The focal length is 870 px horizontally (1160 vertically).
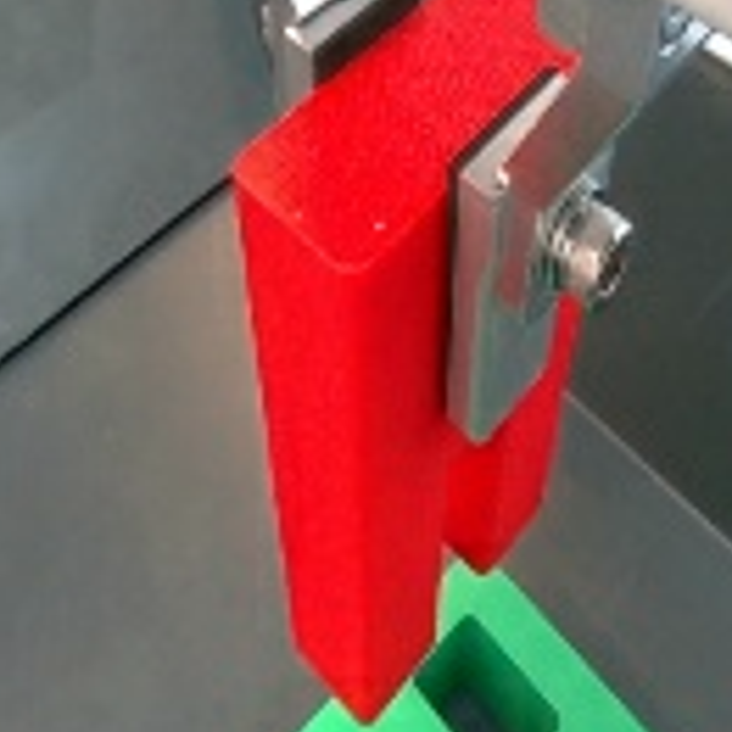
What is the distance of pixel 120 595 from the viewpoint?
43.2 centimetres

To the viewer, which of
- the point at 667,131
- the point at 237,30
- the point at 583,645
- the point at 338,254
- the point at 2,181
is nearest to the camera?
the point at 338,254

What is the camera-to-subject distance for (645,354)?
428mm

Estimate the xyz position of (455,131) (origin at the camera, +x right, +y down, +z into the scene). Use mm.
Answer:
(12, -24, 124)

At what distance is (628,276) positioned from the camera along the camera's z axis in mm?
418

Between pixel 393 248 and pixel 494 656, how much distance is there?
27.3 cm

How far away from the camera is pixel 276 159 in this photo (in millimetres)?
125

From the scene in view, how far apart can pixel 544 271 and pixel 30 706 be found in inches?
14.32

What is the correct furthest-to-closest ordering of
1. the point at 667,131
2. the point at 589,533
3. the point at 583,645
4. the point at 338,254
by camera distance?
1. the point at 589,533
2. the point at 583,645
3. the point at 667,131
4. the point at 338,254

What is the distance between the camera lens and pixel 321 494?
145 millimetres

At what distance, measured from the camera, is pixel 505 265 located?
117 mm

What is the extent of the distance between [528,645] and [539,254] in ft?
0.853

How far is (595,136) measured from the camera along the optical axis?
11.0 cm

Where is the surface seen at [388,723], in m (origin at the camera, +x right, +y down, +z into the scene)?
(0.009, 0.107, 0.338)

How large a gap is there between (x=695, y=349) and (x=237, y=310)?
26.1 cm

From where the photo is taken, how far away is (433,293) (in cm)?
12.5

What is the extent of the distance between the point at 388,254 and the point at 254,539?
0.345 meters

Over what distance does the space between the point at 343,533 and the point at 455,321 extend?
0.036 metres

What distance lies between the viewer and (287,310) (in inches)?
4.95

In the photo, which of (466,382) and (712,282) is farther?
(712,282)

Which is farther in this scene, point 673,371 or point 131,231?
point 131,231

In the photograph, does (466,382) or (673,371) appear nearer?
(466,382)

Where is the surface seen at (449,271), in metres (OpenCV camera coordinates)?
(0.012, -0.010, 0.125)
